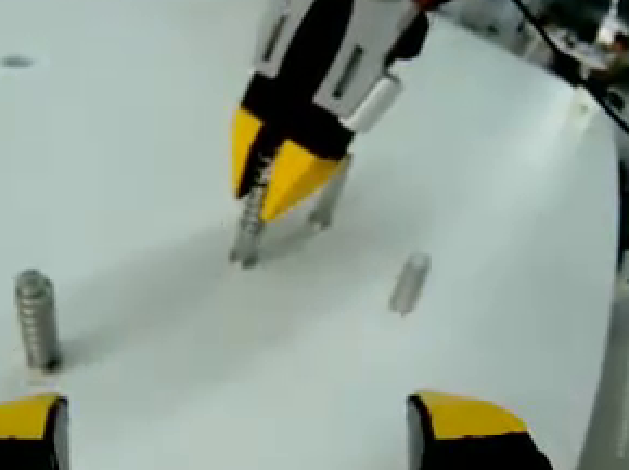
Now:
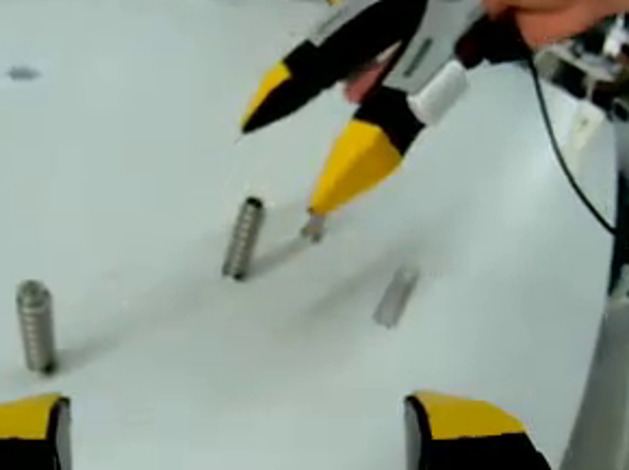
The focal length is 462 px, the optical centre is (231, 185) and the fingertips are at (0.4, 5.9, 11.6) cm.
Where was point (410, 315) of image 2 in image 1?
[423, 302]
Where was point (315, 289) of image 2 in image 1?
[321, 276]
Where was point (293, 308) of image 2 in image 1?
[298, 297]
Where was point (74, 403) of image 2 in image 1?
[72, 404]
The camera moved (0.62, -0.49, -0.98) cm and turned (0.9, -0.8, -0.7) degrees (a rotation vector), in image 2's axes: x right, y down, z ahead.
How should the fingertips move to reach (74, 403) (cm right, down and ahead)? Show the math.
Same point in image 1: (72, 404)
Lens distortion: too large to triangulate
Depth by eye ≈ 19.0 cm
Right of the camera ≈ -7.3 cm
Down from the camera ≈ 10.2 cm
Offset = (right, down, depth) - fingertips = (-7.3, 10.2, 19.0) - (0.4, 5.9, 11.6) = (-7.7, 4.3, 7.4) cm
Is that point where the fingertips would close? no
